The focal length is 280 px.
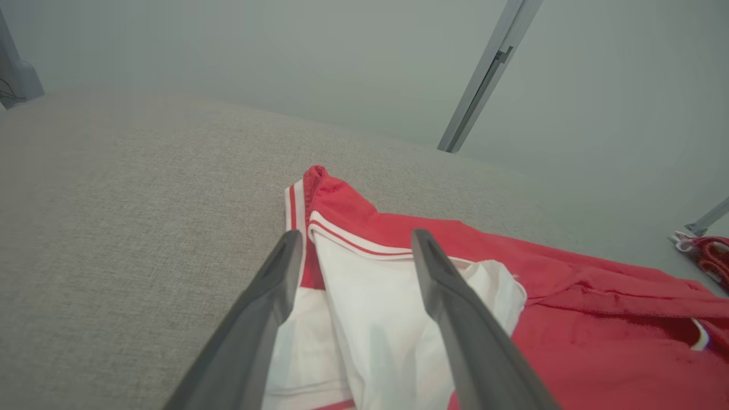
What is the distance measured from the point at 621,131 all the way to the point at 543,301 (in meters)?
0.810

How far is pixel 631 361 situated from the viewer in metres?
0.191

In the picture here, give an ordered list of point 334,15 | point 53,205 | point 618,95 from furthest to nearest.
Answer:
point 618,95 > point 334,15 > point 53,205

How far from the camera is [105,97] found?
0.301m

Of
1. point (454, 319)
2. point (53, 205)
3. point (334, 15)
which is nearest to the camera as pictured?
point (454, 319)

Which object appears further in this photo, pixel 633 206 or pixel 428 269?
pixel 633 206

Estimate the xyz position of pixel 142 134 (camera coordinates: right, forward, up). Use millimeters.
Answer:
(-214, 260, 81)

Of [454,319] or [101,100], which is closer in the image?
[454,319]

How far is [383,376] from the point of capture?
0.130 meters

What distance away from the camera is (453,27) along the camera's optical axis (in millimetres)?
558

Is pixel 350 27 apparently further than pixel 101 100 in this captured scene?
Yes

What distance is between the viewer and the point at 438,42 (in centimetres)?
57.6

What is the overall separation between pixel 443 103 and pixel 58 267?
696 mm

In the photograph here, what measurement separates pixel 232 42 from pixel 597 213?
72.6 centimetres

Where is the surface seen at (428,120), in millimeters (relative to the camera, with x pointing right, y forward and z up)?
(158, 687, 242)

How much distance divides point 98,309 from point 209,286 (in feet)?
0.180

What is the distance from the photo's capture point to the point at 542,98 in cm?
66.5

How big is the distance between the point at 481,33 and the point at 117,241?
2.270ft

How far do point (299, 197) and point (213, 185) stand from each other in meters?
0.080

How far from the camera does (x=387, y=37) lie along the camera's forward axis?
56.4 centimetres

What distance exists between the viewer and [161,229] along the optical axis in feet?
0.604

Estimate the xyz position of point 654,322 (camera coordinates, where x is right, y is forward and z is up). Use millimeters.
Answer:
(251, 228, -90)

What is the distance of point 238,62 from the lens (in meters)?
0.579
